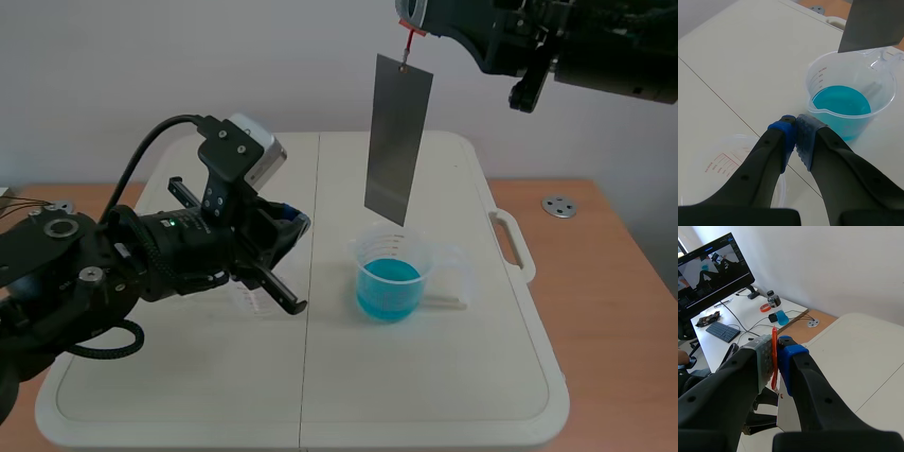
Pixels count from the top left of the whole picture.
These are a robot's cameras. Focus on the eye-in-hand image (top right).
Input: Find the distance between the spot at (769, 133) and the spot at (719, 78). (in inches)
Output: Approximately 11.2in.
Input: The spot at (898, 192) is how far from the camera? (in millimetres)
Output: It's roughly 61mm from the lens.
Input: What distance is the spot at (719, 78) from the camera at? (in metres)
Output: About 0.345m from the camera.
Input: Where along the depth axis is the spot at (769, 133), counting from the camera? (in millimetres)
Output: It's roughly 102mm from the lens.
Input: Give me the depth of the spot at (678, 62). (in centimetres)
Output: Somewhere near 37.8cm.
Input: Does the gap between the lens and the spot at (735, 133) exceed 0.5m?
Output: No.
